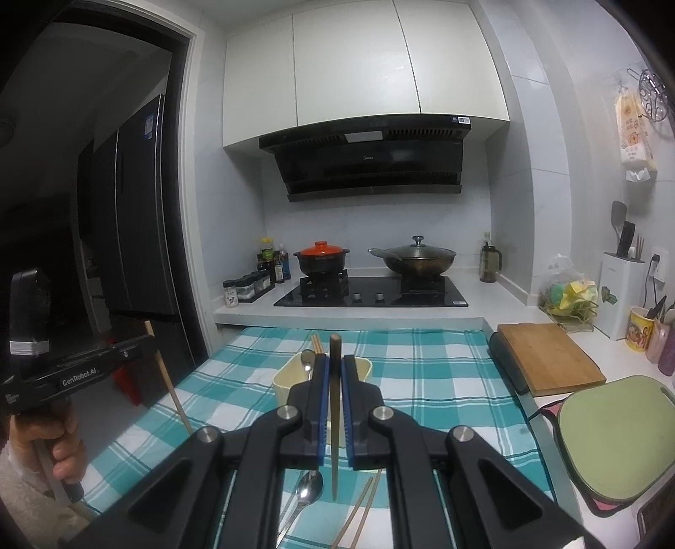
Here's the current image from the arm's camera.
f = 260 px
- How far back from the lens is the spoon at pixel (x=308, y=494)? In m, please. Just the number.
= 0.305
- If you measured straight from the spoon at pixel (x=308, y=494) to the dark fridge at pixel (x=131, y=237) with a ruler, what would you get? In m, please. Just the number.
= 1.308
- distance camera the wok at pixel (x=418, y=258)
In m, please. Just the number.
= 0.938
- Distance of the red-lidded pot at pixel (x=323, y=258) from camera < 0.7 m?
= No.
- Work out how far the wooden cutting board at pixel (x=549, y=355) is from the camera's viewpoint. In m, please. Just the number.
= 0.440
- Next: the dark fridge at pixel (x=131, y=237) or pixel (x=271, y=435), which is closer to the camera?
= pixel (x=271, y=435)
